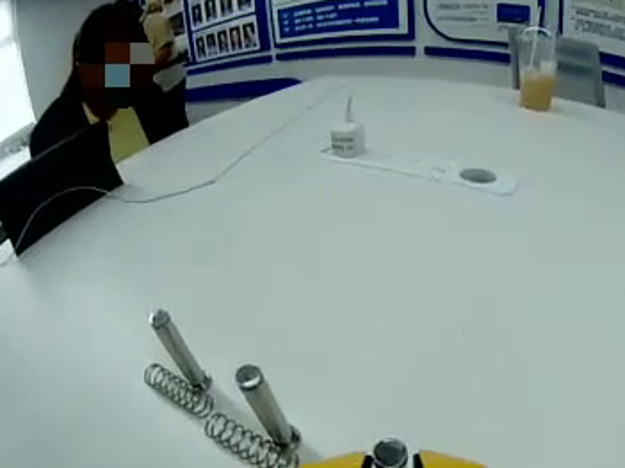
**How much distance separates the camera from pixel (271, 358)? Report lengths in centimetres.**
Approximately 22.1 centimeters

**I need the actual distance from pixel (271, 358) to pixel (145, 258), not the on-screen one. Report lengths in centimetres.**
Approximately 20.7 centimeters

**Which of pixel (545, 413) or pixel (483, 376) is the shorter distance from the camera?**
Pixel (545, 413)

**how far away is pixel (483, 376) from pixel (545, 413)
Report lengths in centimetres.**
Approximately 4.2 centimeters

